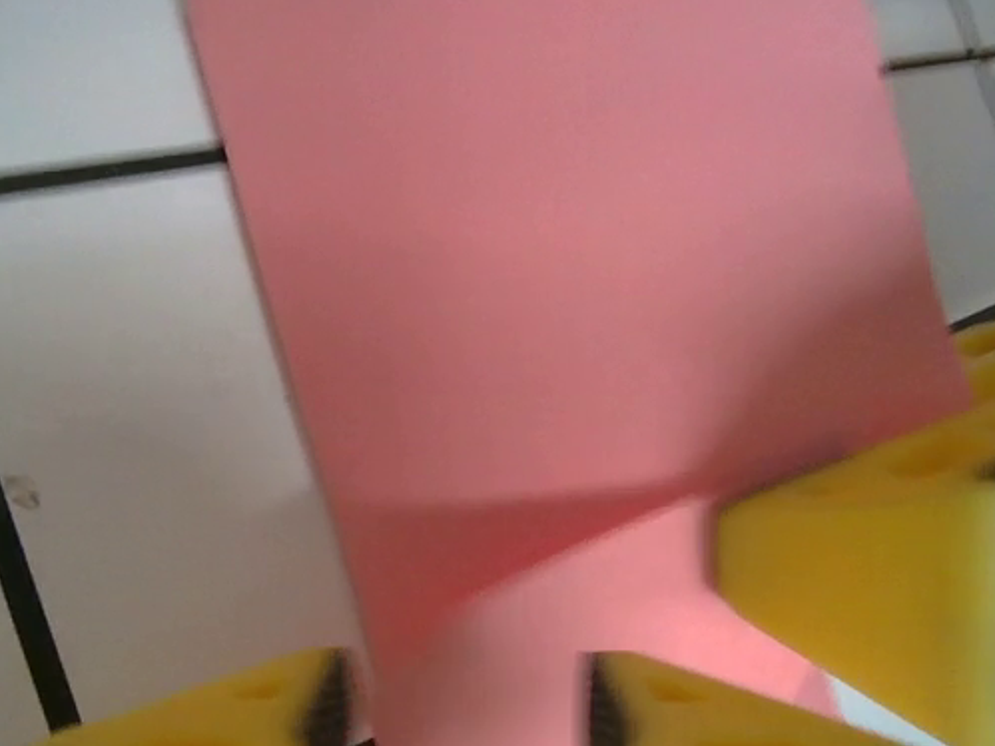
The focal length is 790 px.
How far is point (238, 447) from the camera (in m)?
0.125
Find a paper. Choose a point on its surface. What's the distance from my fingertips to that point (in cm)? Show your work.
Where the fingertips would meet: pixel (466, 687), depth ≈ 9.4 cm
Paper: pixel (575, 196), depth ≈ 11.9 cm
Ahead = object depth - fingertip depth = 11.9 - 9.4 = 2.5 cm
Right of the fingertips ≈ 1.7 cm
Down from the fingertips ≈ -6.5 cm
Straight-line distance = sqrt(ahead^2 + right^2 + down^2) = sqrt(2.5^2 + 1.7^2 + (-6.5)^2) = 7.2 cm
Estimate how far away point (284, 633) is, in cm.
12.3
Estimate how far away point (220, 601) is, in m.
0.119
